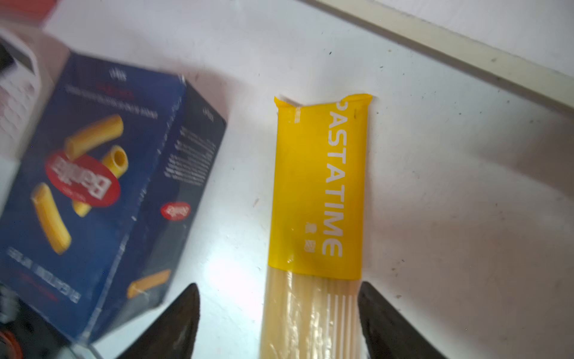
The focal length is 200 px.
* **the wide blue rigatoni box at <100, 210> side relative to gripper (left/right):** left
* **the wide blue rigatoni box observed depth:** 15.8 cm
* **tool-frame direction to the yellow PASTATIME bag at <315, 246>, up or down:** down
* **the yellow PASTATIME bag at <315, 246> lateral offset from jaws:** right by 3.5 cm
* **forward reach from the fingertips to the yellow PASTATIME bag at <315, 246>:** 6.1 cm
